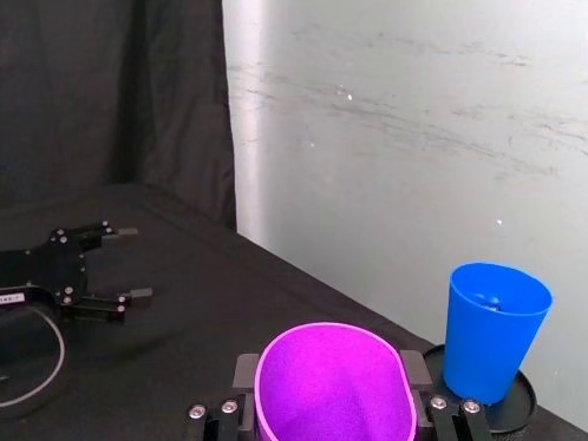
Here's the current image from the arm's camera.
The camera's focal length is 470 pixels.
Point to the purple cup, then give the depth in cm. It may not be in the frame, in which case answer 'unknown'.
Answer:
(333, 400), 17 centimetres
How far away from the viewer does the surface at (502, 156) sit? Roughly is fine.
Answer:
70 centimetres or so.
From the camera, how far is the surface at (315, 234)? Roughly is fine.
Answer:
Close to 105 centimetres.
